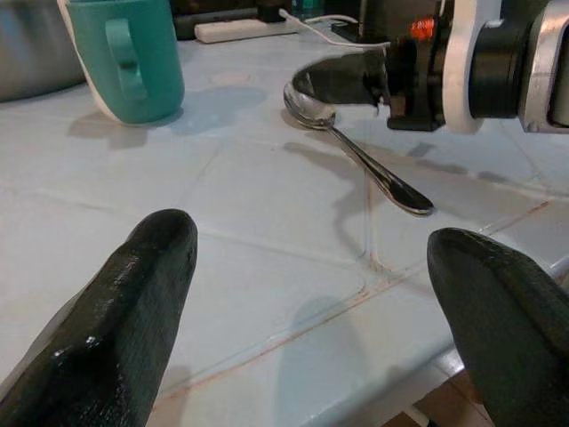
(1) From where the camera sits, does the spot at pixel (340, 309) lie nearer than the spot at pixel (103, 272)?
Solution: no
(2) depth from camera for the spot at pixel (67, 262)
Solution: 17.5 cm
(3) Camera-to-spot at pixel (422, 52) range?
Solution: 18.2 cm
(4) Is the spot at pixel (326, 94) more remote from the camera than the spot at pixel (236, 387)?
Solution: yes
